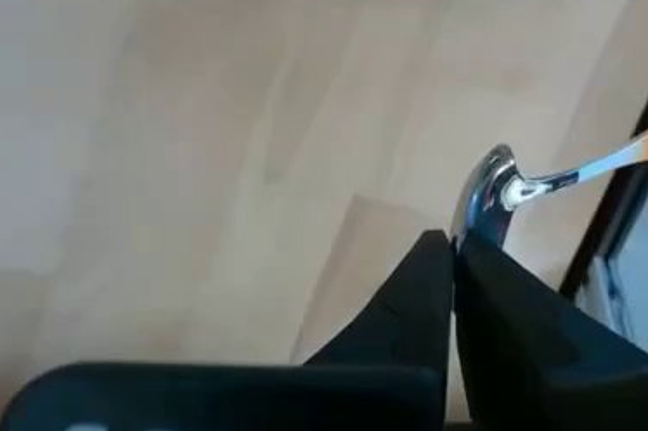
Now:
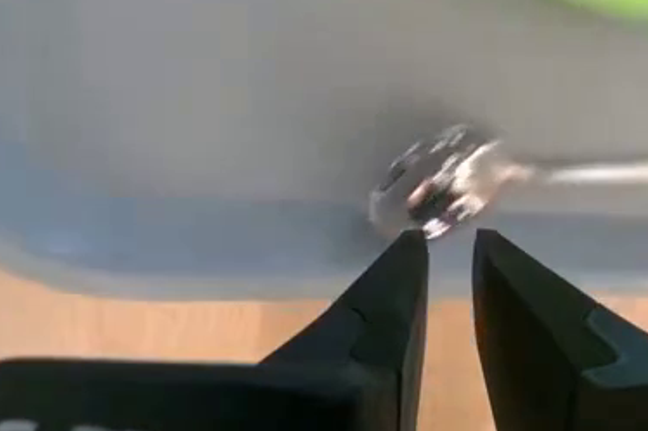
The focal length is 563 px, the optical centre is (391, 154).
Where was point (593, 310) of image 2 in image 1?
on the gripper
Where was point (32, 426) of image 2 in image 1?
on the gripper
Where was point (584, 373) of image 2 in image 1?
on the gripper
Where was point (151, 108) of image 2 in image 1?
out of view
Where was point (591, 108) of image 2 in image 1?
out of view
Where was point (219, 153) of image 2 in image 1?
out of view
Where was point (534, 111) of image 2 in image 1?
out of view
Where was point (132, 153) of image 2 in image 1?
out of view
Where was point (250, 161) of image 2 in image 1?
out of view
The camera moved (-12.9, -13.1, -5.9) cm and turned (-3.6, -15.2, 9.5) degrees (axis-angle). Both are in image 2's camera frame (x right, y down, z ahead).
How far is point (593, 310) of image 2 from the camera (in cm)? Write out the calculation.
Match in image 1: it moves with the camera, so can't triangulate
Depth ≈ 7.1 cm
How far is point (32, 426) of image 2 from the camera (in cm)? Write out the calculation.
Match in image 1: it moves with the camera, so can't triangulate
Depth ≈ 3.6 cm
